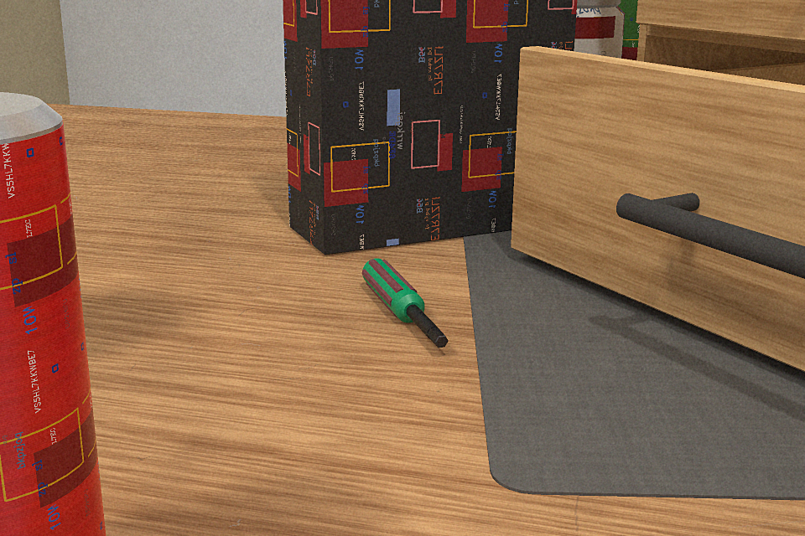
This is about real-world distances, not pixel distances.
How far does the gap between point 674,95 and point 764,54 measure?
226 millimetres

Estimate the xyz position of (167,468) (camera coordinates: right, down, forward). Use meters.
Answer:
(-0.079, 0.068, 0.329)

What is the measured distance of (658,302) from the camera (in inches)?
17.72

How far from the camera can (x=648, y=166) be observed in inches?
17.38

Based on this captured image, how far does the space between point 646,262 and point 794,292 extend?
7.9cm

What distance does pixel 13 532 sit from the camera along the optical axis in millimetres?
227

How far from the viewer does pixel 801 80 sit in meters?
0.617

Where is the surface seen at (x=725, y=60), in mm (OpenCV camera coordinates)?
(197, -126, 593)

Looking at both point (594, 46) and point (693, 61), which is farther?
point (594, 46)

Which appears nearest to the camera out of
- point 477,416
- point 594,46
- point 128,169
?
point 477,416

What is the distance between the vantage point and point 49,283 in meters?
0.221

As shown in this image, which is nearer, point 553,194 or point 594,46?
point 553,194

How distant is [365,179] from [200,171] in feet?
0.794

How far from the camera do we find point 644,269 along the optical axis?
45.4 centimetres

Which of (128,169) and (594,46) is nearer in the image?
(594,46)

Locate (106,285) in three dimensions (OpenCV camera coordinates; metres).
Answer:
(-0.152, 0.009, 0.501)

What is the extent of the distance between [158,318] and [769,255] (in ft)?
0.886

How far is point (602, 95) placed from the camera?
0.459 meters

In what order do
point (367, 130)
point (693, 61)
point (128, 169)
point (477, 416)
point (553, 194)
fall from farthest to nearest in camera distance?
point (128, 169) > point (693, 61) > point (367, 130) > point (553, 194) > point (477, 416)

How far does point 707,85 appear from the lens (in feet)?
1.331

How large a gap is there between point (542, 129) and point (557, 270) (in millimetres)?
78

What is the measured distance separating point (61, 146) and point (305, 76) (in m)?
0.324

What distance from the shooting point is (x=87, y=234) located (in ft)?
1.921
